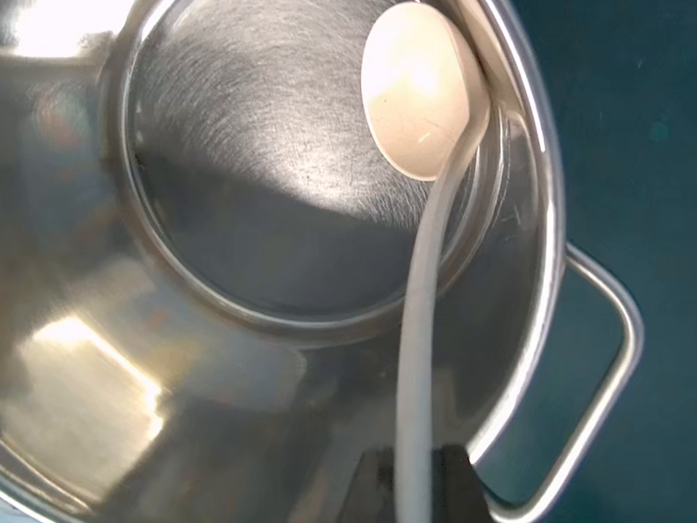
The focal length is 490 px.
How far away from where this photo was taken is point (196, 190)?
0.347m

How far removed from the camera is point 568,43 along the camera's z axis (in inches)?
11.25

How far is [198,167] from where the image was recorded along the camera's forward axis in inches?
13.45

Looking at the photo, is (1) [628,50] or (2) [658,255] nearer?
(1) [628,50]

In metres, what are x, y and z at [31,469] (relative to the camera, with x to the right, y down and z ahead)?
(-0.131, 0.080, 0.231)

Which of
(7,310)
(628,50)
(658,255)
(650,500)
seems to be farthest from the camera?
(650,500)

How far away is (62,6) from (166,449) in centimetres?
21.1

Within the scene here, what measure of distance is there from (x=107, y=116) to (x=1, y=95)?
0.246 ft

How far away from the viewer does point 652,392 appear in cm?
35.1

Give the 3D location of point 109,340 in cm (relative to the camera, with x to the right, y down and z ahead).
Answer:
(-13.4, 4.0, 30.1)

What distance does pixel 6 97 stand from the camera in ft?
0.812

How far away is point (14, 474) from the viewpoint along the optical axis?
224 millimetres

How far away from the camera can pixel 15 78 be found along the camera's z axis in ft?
0.810

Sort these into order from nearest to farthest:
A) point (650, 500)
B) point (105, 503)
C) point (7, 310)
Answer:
1. point (105, 503)
2. point (7, 310)
3. point (650, 500)

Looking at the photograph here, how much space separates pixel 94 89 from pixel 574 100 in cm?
29.4

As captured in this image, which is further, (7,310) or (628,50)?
(628,50)

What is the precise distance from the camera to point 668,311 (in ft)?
1.083

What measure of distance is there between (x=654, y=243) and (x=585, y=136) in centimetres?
8.6

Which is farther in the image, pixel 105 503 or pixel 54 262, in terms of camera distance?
pixel 54 262

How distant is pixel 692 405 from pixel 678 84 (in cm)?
21.7

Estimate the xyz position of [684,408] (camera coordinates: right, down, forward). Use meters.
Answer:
(0.249, 0.100, 0.351)

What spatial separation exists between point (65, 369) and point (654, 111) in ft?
1.203

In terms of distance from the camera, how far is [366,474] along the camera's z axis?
0.294ft
